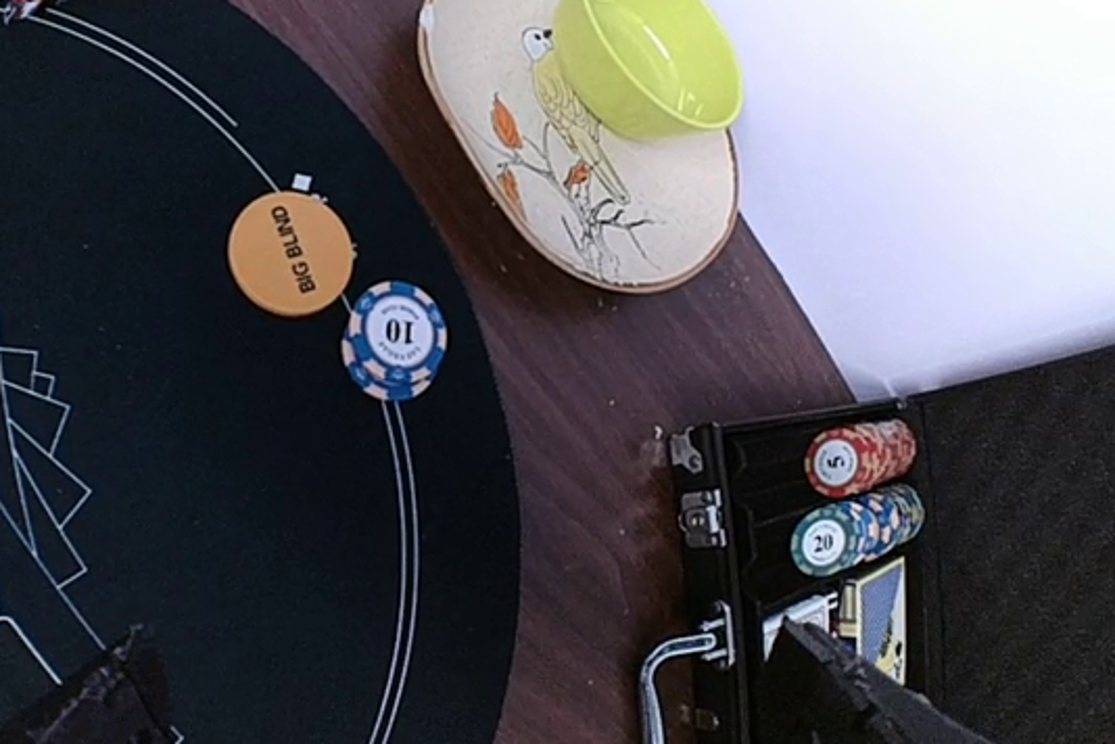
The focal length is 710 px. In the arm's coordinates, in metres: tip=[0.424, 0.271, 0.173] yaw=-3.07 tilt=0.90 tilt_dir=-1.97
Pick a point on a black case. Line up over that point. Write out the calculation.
Black case: at (1015, 556)
Going straight down, the gripper lands at: (246, 603)
Offset right in the image ≈ 0.429 m
Offset up in the image ≈ -0.021 m, after correcting for the viewing angle (in raw pixels, the point is above the landing spot)
Image right, in the arm's axes = (cos(yaw), sin(yaw)) = (cos(-3.07), sin(-3.07)) = (-0.997, -0.072)
Image up, in the arm's axes = (-sin(yaw), cos(yaw)) = (0.072, -0.997)
Move = offset right · image right + offset up · image up = 0.429 · (-0.997, -0.072) + (-0.021) · (0.072, -0.997) = (-0.429, -0.010) m
Goal = tip + move = (0.424, 0.271) + (-0.429, -0.010) = (-0.005, 0.261) m
Length of the move = √((-0.429)² + (-0.010)²) = 0.429 m
Lined up to begin with (within 0.02 m)? 0.429 ≥ 0.02, so no
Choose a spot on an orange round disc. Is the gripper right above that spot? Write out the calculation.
Orange round disc: at (291, 245)
Going straight down, the gripper lands at: (246, 603)
Offset right in the image ≈ 0.007 m
Offset up in the image ≈ 0.131 m
Image right, in the arm's axes = (cos(yaw), sin(yaw)) = (cos(-3.07), sin(-3.07)) = (-0.997, -0.072)
Image up, in the arm's axes = (-sin(yaw), cos(yaw)) = (0.072, -0.997)
Move = offset right · image right + offset up · image up = 0.007 · (-0.997, -0.072) + 0.131 · (0.072, -0.997) = (0.002, -0.131) m
Goal = tip + move = (0.424, 0.271) + (0.002, -0.131) = (0.426, 0.140) m
Length of the move = √(0.002² + (-0.131)²) = 0.131 m
Lined up (within 0.02 m)? 0.131 ≥ 0.02, so no
